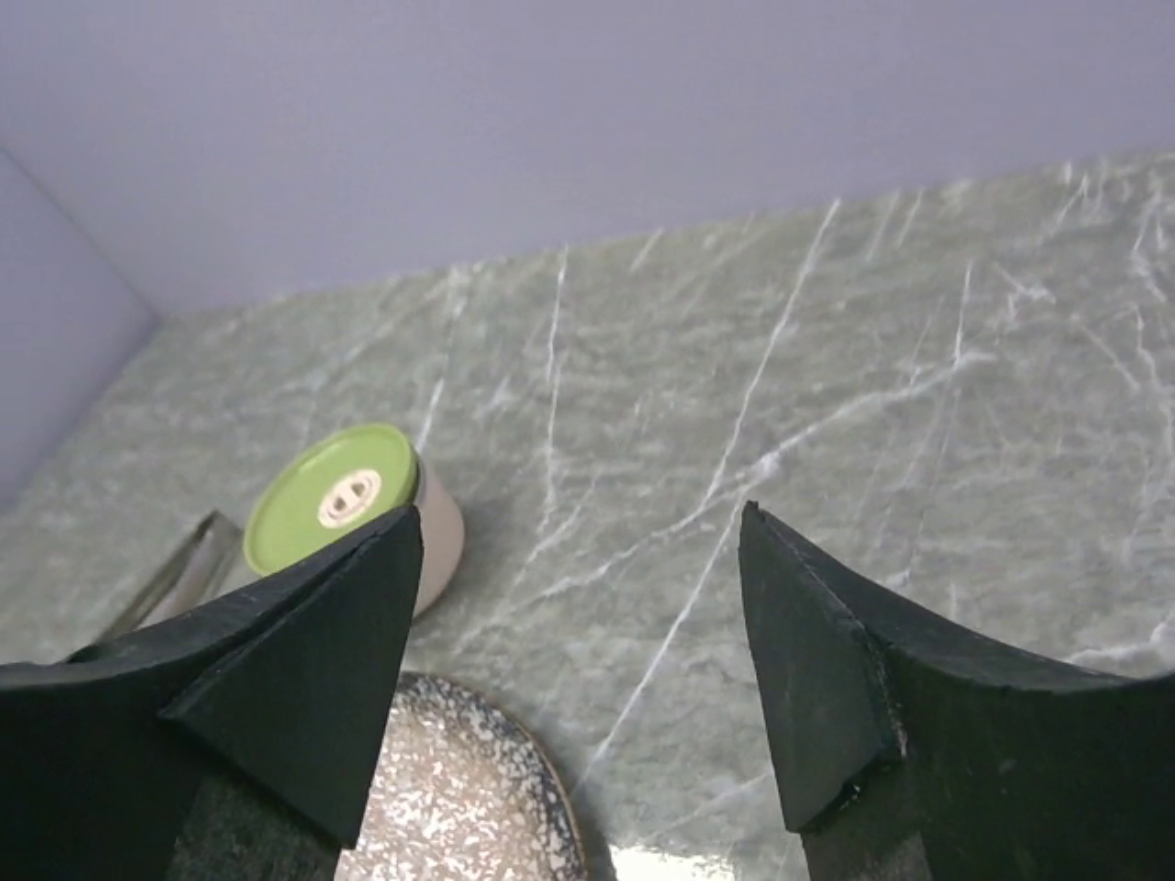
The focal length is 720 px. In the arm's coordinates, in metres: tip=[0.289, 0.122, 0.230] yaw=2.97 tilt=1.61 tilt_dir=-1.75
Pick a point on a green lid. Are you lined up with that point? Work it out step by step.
Green lid: pixel (353, 476)
Going straight down, the gripper lands at: (770, 819)
Gap right in the image ~ -0.215 m
Gap up in the image ~ 0.190 m
Image right, in the arm's axes = (cos(yaw), sin(yaw)) = (cos(2.97), sin(2.97)) = (-0.985, 0.171)
Image up, in the arm's axes = (-sin(yaw), cos(yaw)) = (-0.171, -0.985)
Move = gap right * image right + gap up * image up = -0.215 * (-0.985, 0.171) + 0.190 * (-0.171, -0.985) = (0.179, -0.224) m
Goal = tip + move = (0.289, 0.122) + (0.179, -0.224) = (0.468, -0.102) m
Distance to move = sqrt(0.179**2 + (-0.224)**2) = 0.287 m
Lined up (within 0.02 m)? 0.287 >= 0.02, so no
